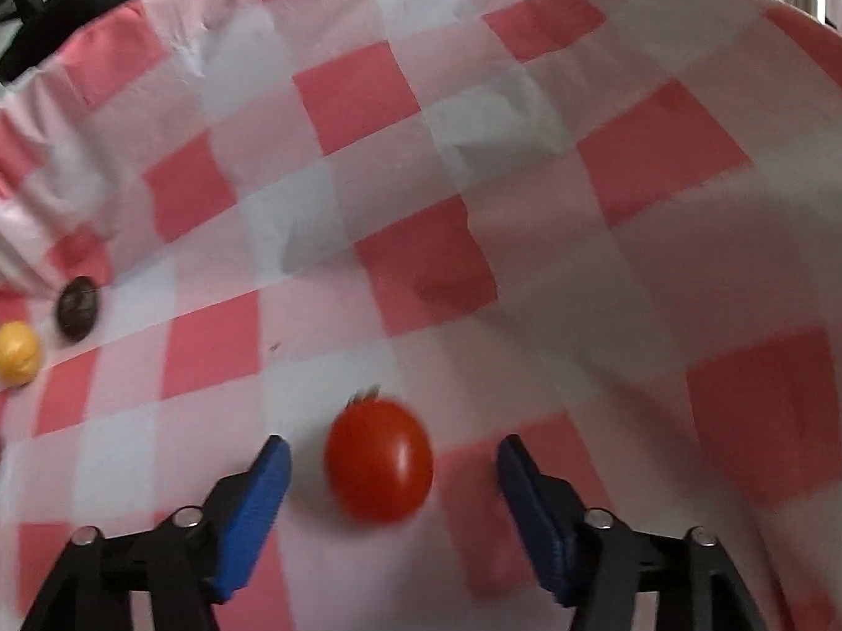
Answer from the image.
1. If I tell someone to run a cable straight from the camera to one object, which needs less cable, the dark round fruit at <77, 306> or the red fruit at <380, 457>?
the red fruit
2. Hit the red-and-white checked cloth at <583, 208> sideways toward the farthest side edge of the frame. Which way is that, right or left?
left
3. Which object has less sideways clearance from the picture's left border, the dark round fruit at <77, 306> or the red fruit at <380, 457>?
the dark round fruit
4. Suppose the image is mirrored so that its left and right trade places. Is the red-and-white checked cloth at <583, 208> then on the right or left side?
left
5. Coming at the dark round fruit at <77, 306> from the same side as the red fruit at <380, 457>: is that the right or left in the camera image?
right
6. Moving at the same steady speed straight from the camera, which could the gripper reach first, the dark round fruit at <77, 306> or the red fruit at <380, 457>?
the red fruit
